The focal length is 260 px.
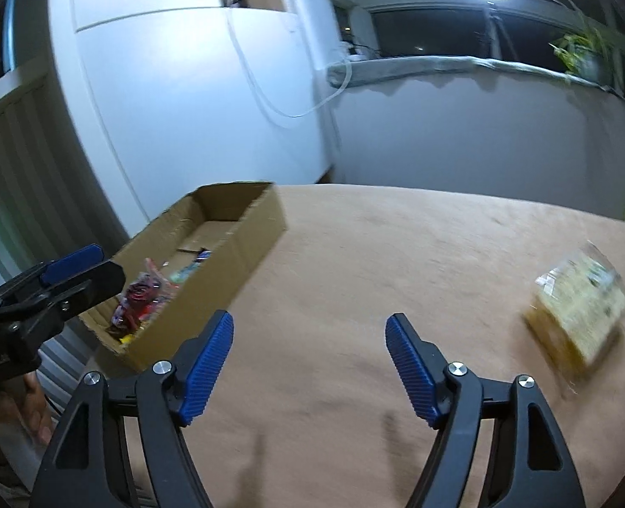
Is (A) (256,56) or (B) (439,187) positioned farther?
(B) (439,187)

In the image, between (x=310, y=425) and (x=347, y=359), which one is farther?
(x=347, y=359)

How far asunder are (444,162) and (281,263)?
2.004 ft

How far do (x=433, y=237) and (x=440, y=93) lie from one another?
52.6 centimetres

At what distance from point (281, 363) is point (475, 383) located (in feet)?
0.500

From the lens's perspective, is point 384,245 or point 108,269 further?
point 384,245

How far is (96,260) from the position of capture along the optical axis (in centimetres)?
15.4

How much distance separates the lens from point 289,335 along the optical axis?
0.685 feet

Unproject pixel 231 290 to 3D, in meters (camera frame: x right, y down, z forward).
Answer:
(-0.080, 0.036, 0.249)

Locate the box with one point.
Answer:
[238, 243]

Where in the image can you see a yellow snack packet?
(581, 307)

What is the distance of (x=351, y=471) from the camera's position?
115mm

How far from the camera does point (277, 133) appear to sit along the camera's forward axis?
557mm

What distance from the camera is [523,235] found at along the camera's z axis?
224mm

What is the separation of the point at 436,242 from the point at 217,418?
10.25 inches

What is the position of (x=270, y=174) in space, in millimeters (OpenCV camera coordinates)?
(-94, -177, 561)

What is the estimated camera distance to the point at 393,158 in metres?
0.717

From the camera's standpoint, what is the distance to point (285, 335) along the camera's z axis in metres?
0.209

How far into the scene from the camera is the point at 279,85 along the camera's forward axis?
0.527 meters
